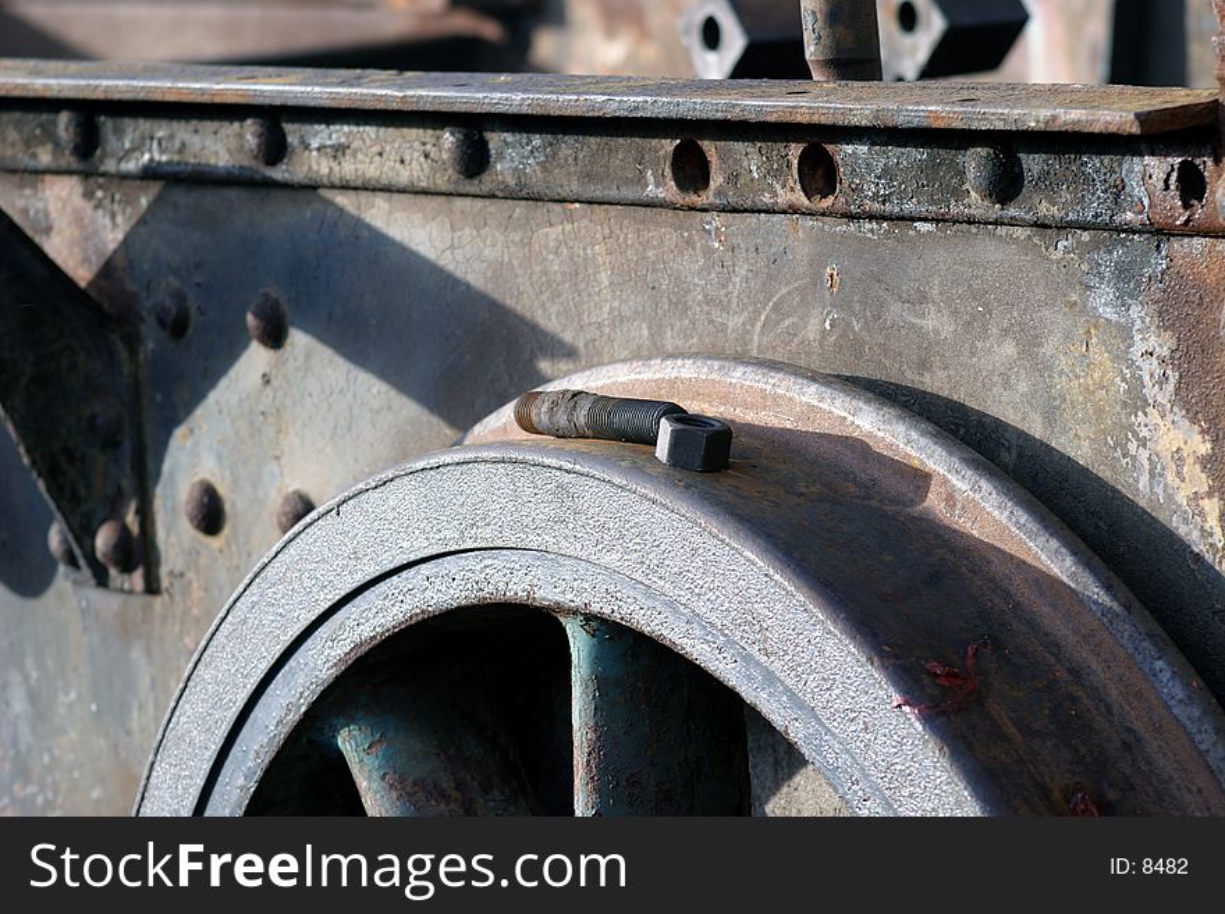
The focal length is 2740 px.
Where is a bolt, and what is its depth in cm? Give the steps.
Pixel: (592, 416)
Edges: (515, 412), (682, 412)
Size in pixels = 682 - 515 = 167 px
True size ≈ 8.9 cm
Distance from the camera = focal length · true size / size in pixels = 2740 · 8.9 / 167 = 146.0 cm
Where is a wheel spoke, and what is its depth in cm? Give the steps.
Pixel: (428, 754)
Edges: (333, 718), (529, 793)
Size in pixels = √((529 - 333)² + (793 - 718)²) = 210 px
True size ≈ 12.5 cm
Distance from the camera = focal length · true size / size in pixels = 2740 · 12.5 / 210 = 163.1 cm
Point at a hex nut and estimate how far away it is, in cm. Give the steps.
Pixel: (693, 443)
Edges: (657, 438), (731, 448)
Size in pixels = √((731 - 657)² + (448 - 438)²) = 75 px
True size ≈ 3.8 cm
Distance from the camera = focal length · true size / size in pixels = 2740 · 3.8 / 75 = 138.8 cm
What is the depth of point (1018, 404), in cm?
141.1
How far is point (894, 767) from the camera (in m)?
1.293
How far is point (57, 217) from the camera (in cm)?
186.7
